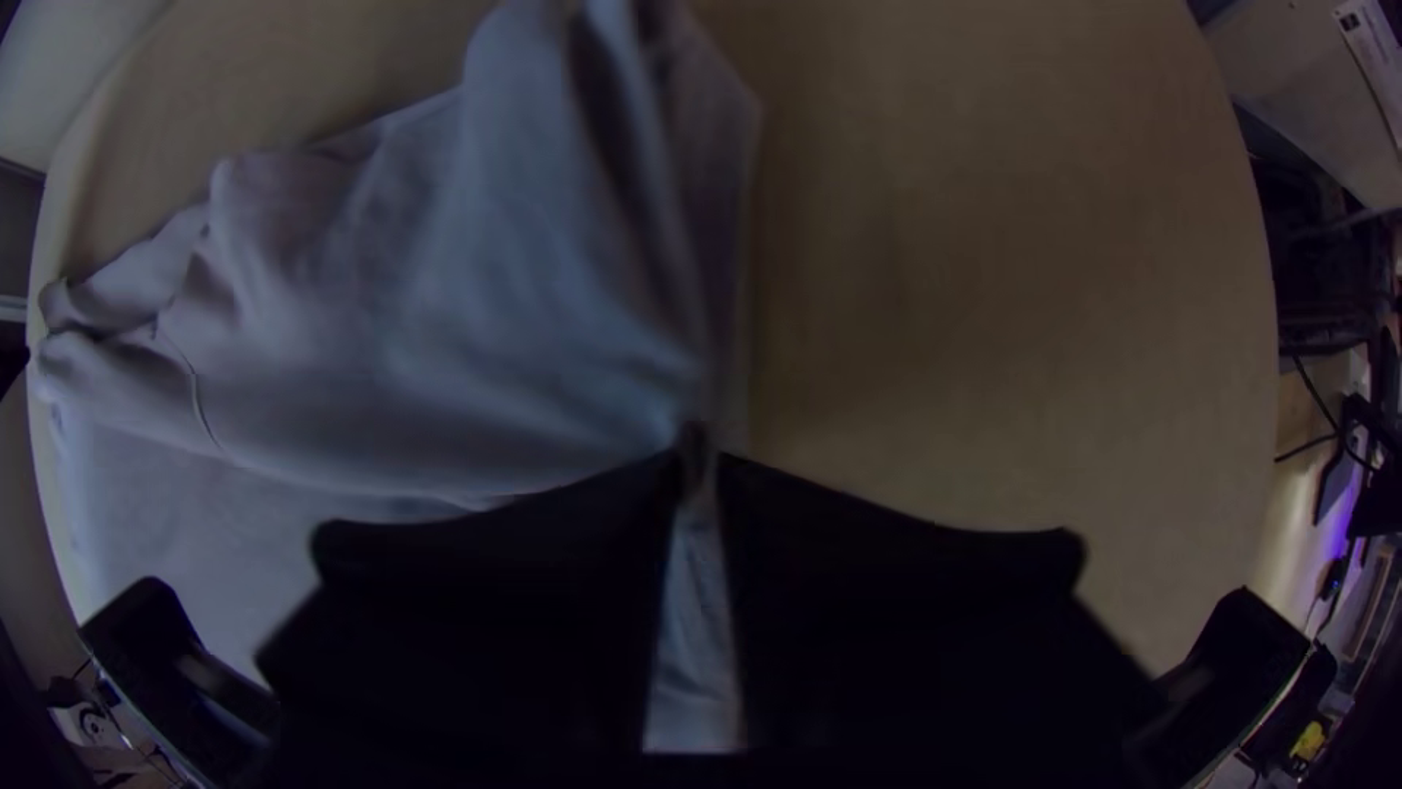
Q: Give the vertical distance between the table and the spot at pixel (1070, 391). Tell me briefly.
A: Measured up from the table, the spot at pixel (1070, 391) is at 0.000 m.
